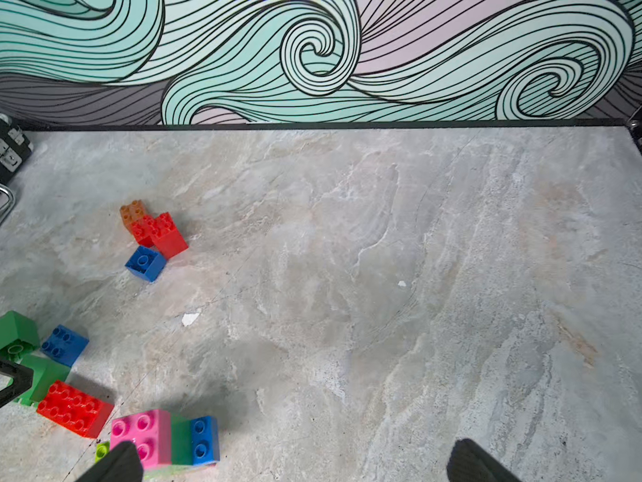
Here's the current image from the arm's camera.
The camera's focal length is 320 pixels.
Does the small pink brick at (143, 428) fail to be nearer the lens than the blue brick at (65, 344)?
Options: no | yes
no
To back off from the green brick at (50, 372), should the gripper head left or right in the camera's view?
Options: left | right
right
